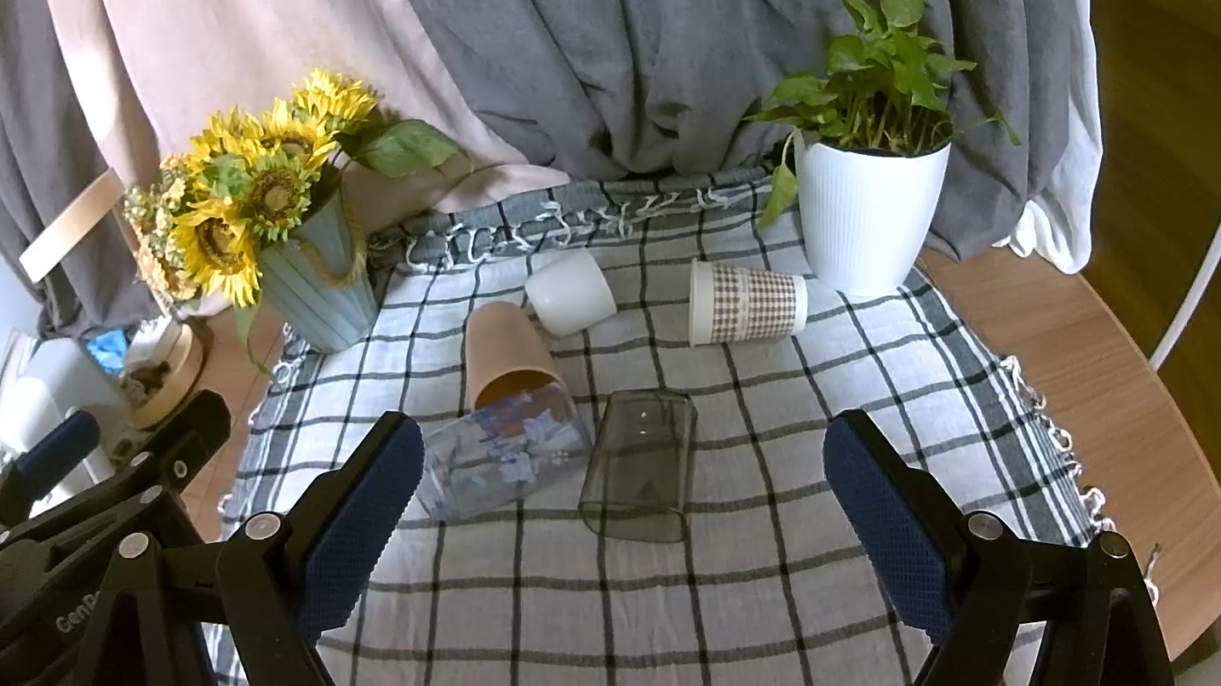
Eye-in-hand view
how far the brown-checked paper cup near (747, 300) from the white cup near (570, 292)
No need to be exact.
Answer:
~15 centimetres
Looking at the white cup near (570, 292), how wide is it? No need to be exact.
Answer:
~7 centimetres
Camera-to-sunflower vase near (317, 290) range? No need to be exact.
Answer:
~46 centimetres
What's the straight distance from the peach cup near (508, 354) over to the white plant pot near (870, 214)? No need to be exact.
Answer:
~30 centimetres
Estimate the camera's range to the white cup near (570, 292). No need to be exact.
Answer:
~45 centimetres
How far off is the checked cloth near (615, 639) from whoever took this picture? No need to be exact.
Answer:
~26 centimetres
